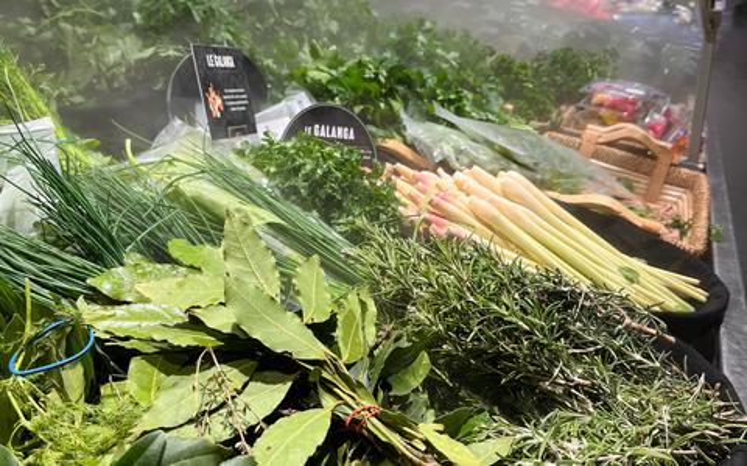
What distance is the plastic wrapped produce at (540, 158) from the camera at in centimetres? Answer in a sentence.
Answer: The estimated depth of the plastic wrapped produce at (540, 158) from the camera is 138.7 cm.
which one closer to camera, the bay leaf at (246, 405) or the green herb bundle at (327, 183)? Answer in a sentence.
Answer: Looking at the bay leaf at (246, 405) and the green herb bundle at (327, 183), the camera sits closer to the bay leaf.
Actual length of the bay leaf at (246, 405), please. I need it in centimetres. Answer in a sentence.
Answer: The estimated length of the bay leaf at (246, 405) is 9.7 cm.
